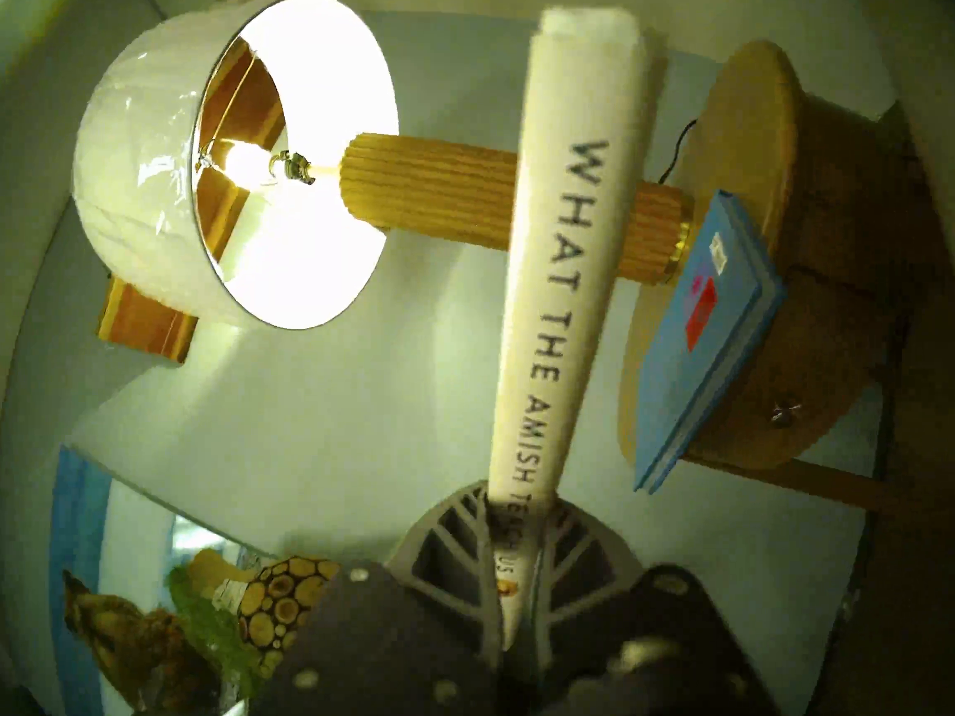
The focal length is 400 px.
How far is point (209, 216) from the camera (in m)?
0.867
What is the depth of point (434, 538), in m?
0.094
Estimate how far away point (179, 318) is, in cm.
86.1
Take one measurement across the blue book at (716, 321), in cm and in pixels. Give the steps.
Actual span ≈ 20.8 cm
Opposite edges: (646, 487), (756, 228)
Apparent span = √((756 − 646)² + (487 − 228)²) = 281 px
